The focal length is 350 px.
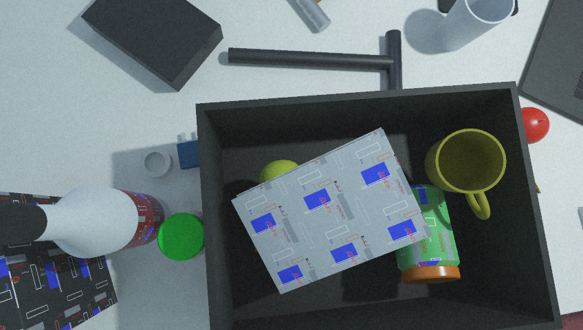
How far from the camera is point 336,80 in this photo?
2.003 feet

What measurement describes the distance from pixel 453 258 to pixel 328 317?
19.2cm

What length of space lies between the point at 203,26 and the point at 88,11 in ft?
0.58

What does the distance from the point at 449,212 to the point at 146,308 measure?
506mm

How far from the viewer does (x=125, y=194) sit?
409 millimetres

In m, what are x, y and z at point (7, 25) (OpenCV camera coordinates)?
(-0.466, -0.229, 0.581)

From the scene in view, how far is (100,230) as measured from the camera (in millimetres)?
344

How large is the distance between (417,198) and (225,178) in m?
0.29

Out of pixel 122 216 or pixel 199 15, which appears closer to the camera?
pixel 122 216

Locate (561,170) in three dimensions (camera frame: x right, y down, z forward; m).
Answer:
(0.472, 0.009, 0.619)

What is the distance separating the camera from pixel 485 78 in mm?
633

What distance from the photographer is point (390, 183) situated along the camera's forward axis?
1.346 ft

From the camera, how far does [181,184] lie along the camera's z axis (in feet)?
1.86

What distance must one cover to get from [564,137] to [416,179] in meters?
0.29

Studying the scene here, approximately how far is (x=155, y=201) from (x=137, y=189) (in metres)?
0.08

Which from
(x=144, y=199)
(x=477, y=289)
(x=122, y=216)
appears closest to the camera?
(x=122, y=216)

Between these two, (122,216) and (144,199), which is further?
(144,199)

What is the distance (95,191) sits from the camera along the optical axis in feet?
1.19

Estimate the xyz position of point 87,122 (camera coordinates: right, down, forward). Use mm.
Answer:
(-328, -69, 568)

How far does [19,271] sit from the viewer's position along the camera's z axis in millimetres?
355

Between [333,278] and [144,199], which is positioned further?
[333,278]

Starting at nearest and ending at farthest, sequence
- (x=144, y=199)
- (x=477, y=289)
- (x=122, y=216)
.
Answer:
(x=122, y=216) < (x=144, y=199) < (x=477, y=289)

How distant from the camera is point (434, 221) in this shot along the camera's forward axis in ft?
1.51
